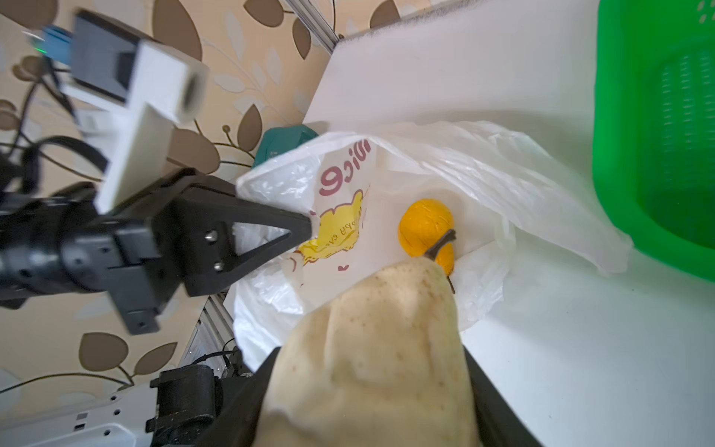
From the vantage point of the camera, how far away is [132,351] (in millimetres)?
580

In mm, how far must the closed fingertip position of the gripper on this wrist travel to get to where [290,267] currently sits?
121

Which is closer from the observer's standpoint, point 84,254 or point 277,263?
point 84,254

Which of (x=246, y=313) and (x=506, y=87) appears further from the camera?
(x=506, y=87)

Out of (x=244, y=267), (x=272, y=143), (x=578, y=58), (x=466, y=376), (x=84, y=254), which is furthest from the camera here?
(x=272, y=143)

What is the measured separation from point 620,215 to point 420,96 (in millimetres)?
345

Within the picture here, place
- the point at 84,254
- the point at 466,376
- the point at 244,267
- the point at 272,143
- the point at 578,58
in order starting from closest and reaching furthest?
the point at 466,376
the point at 84,254
the point at 244,267
the point at 578,58
the point at 272,143

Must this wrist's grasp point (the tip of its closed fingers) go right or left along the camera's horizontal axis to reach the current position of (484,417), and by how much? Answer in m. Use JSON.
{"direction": "right", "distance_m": 0.032}

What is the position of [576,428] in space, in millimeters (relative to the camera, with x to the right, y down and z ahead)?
(176, 161, 206)

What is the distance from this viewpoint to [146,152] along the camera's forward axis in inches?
5.57

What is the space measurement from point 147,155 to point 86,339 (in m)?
0.65

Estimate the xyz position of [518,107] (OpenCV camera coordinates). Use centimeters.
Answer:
(20.0, -13.4, 32.4)

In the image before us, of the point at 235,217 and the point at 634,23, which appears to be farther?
the point at 634,23

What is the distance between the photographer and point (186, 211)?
0.502ft

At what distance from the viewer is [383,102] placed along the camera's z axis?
49.3cm

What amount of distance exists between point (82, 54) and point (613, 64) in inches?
13.13

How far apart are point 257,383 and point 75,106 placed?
0.545 ft

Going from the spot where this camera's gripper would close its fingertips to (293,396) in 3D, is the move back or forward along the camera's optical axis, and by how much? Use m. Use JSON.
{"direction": "back", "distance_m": 0.023}

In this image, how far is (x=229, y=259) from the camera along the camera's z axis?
175mm

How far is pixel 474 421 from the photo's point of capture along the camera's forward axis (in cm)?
7.4

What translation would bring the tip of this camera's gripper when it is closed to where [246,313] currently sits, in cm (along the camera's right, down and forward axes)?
(-8.9, 1.6, 9.4)

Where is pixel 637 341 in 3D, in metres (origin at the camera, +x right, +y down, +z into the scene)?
(0.221, 0.092, 0.201)

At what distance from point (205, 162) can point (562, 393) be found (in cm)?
72.7

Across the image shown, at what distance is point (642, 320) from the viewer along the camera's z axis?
203mm

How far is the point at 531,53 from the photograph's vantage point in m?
0.34

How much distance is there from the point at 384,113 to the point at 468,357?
17.98 inches

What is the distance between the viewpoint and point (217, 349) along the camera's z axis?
22.00 inches
